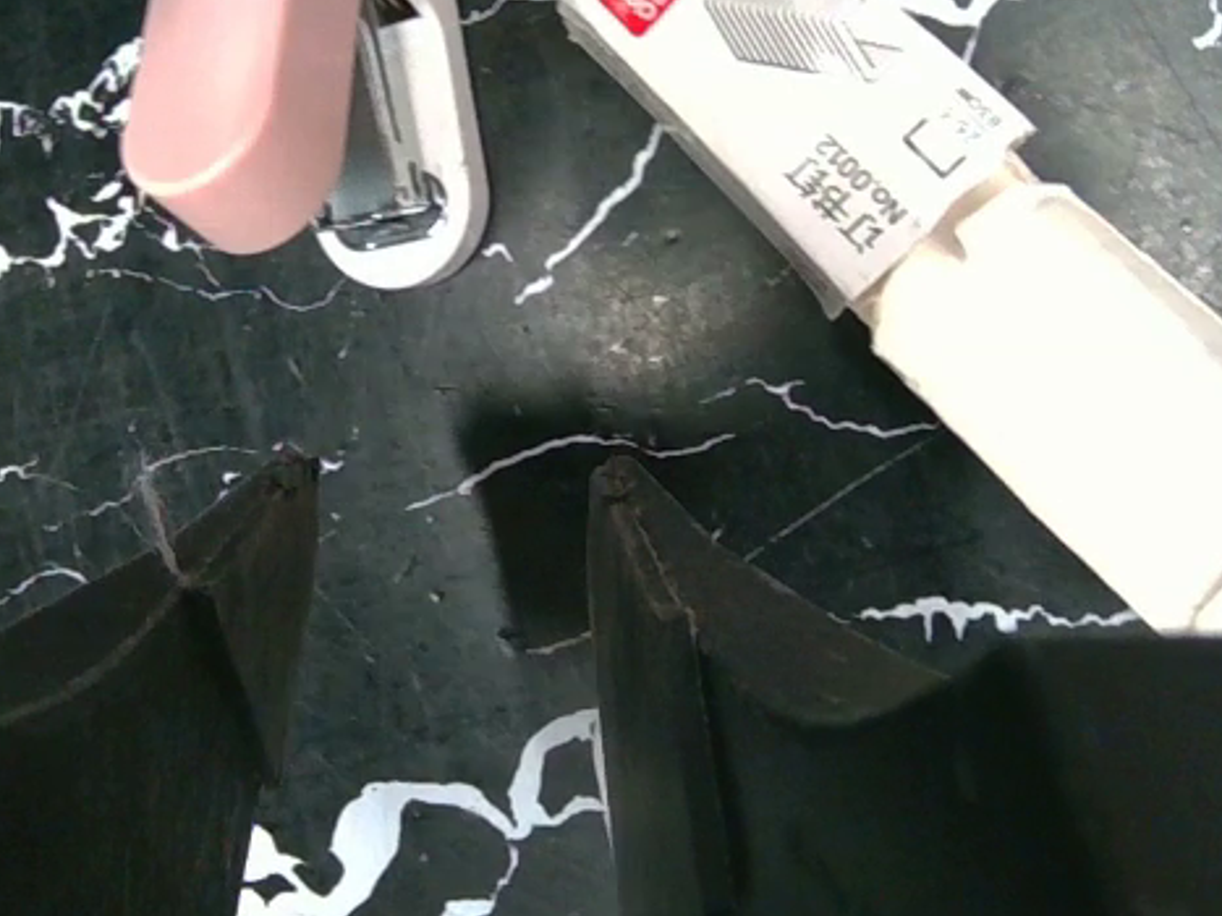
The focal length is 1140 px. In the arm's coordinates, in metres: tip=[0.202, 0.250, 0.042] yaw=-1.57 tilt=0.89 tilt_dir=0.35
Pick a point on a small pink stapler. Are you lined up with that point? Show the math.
Small pink stapler: pixel (296, 124)
Where the gripper would land if lowered straight down: (524, 451)
Gap right in the picture: about -0.009 m
Gap up in the picture: about 0.045 m
Picture right, in the arm's axes = (cos(yaw), sin(yaw)) = (cos(-1.57), sin(-1.57)) = (0.001, -1.000)
Picture up, in the arm's axes = (-sin(yaw), cos(yaw)) = (1.000, 0.001)
Move = gap right * picture right + gap up * picture up = -0.009 * (0.001, -1.000) + 0.045 * (1.000, 0.001) = (0.045, 0.009) m
New position = tip + move = (0.202, 0.250) + (0.045, 0.009) = (0.247, 0.259) m
Length of the move = sqrt(0.045^2 + 0.009^2) = 0.046 m
Lined up (within 0.02 m)? 0.046 >= 0.02, so no
